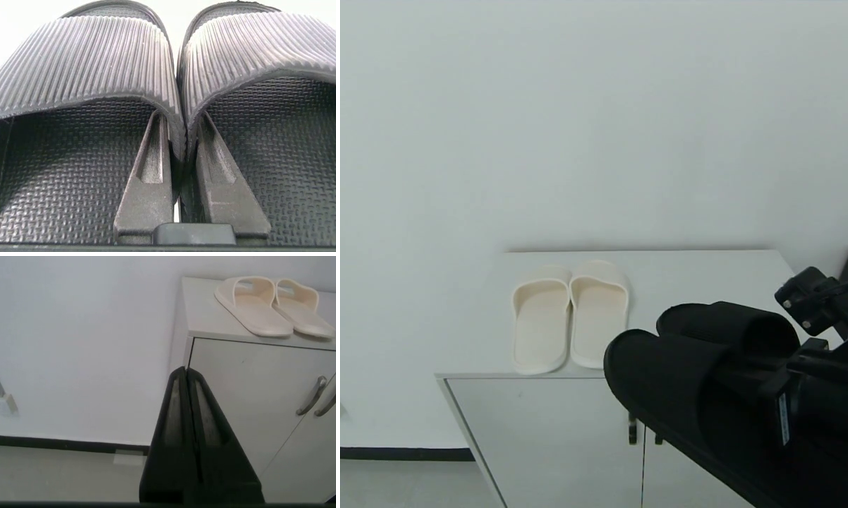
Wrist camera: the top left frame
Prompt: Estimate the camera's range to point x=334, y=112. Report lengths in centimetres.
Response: 12.6 cm

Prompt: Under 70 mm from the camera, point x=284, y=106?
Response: no

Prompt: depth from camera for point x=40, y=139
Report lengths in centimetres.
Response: 10.7 cm

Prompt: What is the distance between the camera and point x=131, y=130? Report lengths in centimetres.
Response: 12.1 cm

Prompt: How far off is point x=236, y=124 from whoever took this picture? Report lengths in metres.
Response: 0.123 m

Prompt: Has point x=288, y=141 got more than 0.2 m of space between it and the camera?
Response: no

